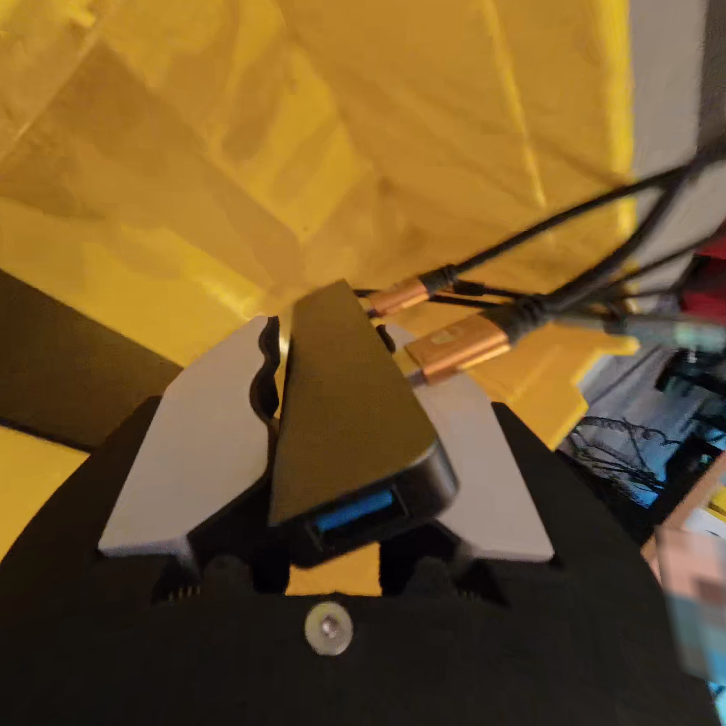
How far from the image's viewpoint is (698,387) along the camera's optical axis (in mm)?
4579

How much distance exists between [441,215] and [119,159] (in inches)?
5.28

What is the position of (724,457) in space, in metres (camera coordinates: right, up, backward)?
(1.020, -0.269, -1.242)

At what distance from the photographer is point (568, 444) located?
108.04 inches

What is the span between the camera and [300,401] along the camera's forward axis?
0.084 metres

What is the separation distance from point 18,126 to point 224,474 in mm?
79

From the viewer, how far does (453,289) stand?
6.45 inches

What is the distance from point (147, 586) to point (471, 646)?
44 millimetres

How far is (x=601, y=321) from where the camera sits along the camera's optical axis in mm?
158

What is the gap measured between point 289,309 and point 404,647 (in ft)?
0.526

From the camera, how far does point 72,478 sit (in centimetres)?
6.7

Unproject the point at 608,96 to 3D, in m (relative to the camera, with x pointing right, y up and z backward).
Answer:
(0.059, 0.065, -0.101)

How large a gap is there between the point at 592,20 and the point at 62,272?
0.539 ft

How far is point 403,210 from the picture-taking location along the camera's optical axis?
20.4cm

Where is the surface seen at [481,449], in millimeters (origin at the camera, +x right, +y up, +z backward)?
(23, -17, -83)

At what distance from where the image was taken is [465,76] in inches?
4.63

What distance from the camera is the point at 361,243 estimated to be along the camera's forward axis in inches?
7.83

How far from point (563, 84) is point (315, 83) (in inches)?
3.63
